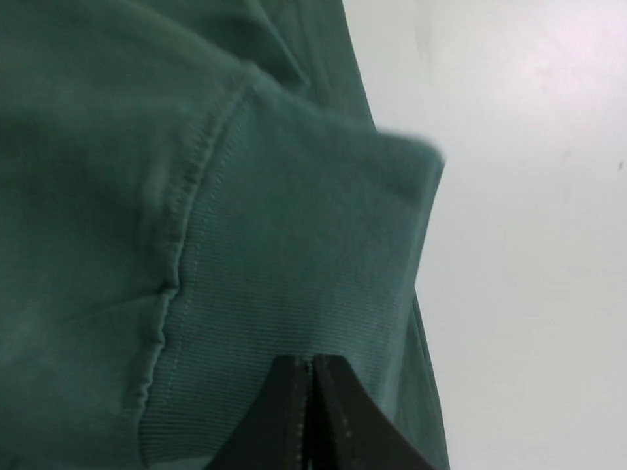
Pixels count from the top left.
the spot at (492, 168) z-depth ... 11.9 in
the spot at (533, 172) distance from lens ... 12.0 in
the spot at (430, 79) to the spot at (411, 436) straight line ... 6.9 in
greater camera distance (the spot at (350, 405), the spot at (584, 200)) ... The spot at (584, 200)
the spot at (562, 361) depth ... 12.2 in
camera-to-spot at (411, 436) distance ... 11.5 in
